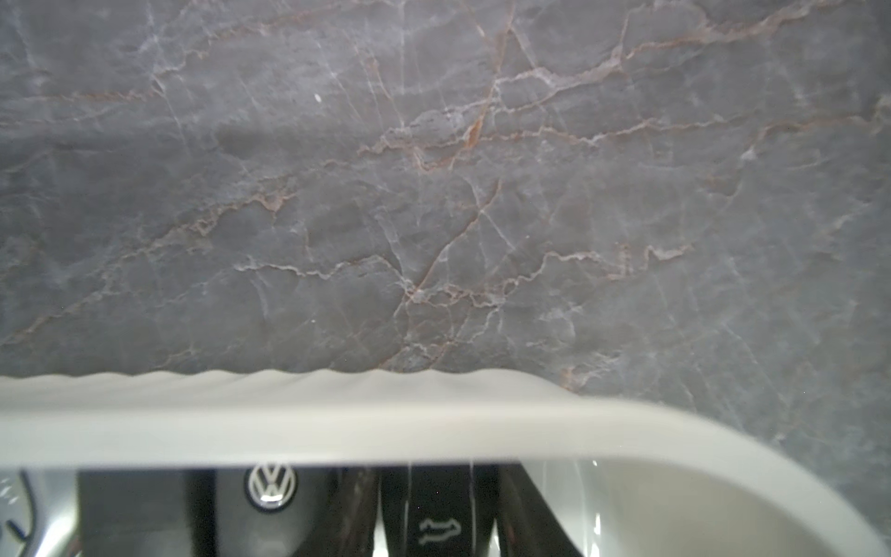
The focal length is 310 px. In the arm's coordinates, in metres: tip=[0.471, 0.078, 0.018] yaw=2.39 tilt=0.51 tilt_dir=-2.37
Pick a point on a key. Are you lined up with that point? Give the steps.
Key: at (436, 524)
Where the gripper would land: (438, 455)
Gap right in the image ≈ -0.001 m
Gap up in the image ≈ -0.008 m
Image right, in the arm's axes = (cos(yaw), sin(yaw)) = (cos(2.39), sin(2.39)) = (-0.731, 0.683)
Image up, in the arm's axes = (-sin(yaw), cos(yaw)) = (-0.683, -0.731)
Move = gap right × image right + gap up × image up = -0.001 × (-0.731, 0.683) + (-0.008) × (-0.683, -0.731) = (0.006, 0.005) m
Goal = tip + move = (0.471, 0.078) + (0.006, 0.005) = (0.477, 0.083) m
Length of the move = √(0.006² + 0.005²) = 0.008 m
Lined up (within 0.02 m)? 0.008 < 0.02, so yes
